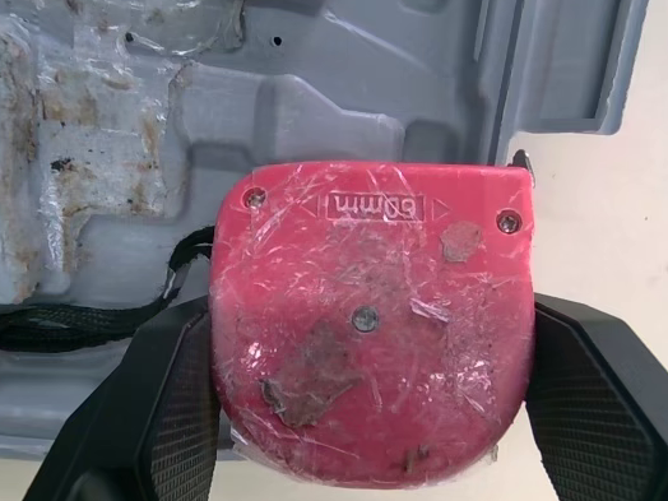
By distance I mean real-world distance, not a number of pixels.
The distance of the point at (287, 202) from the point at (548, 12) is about 3 inches.
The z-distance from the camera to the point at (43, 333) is 4 inches.
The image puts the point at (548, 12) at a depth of 5 inches.
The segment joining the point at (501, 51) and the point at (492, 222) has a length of 2 inches.
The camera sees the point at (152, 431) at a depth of 2 inches.
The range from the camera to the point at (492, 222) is 4 inches.
